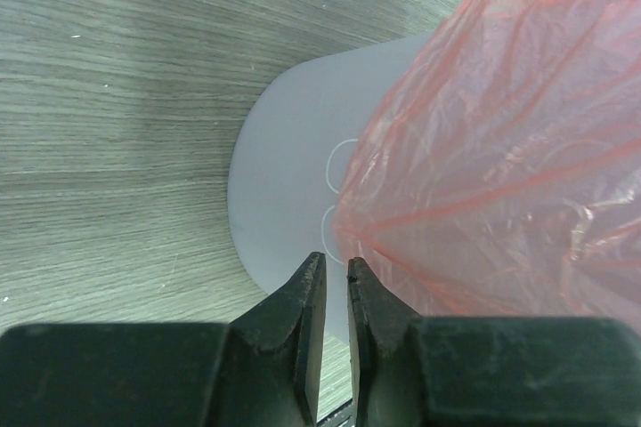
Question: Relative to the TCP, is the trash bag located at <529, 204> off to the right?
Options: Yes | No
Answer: Yes

